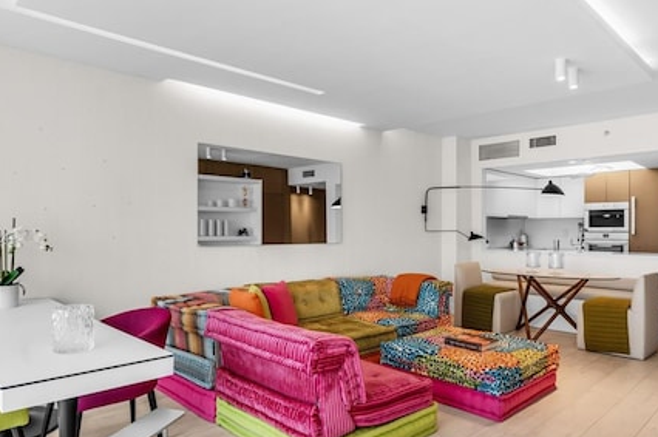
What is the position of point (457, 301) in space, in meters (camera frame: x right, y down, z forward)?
(1.65, 1.08, 6.24)

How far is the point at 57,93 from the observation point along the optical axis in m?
3.65

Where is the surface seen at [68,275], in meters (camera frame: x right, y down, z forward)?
(-2.03, 0.45, 3.64)

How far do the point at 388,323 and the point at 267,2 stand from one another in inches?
121

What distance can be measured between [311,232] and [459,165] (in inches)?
115

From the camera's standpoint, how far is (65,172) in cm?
366

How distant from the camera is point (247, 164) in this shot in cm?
491

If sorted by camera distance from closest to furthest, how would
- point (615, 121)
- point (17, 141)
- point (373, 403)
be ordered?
point (373, 403), point (17, 141), point (615, 121)

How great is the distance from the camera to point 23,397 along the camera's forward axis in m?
1.50

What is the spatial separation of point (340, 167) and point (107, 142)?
108 inches

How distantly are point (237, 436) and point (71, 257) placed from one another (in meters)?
1.92

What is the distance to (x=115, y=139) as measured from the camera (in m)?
3.95

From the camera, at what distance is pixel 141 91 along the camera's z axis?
163 inches

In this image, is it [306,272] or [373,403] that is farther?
[306,272]

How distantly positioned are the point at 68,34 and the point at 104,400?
7.86ft

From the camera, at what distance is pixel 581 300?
20.0ft

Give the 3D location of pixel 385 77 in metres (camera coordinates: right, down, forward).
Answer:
(0.47, -1.20, 4.22)

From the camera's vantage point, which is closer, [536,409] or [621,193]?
[536,409]

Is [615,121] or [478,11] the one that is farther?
[615,121]

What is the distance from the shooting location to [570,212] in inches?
326

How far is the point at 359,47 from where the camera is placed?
139 inches

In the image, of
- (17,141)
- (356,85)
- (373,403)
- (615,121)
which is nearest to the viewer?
(373,403)

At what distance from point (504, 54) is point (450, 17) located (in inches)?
34.3
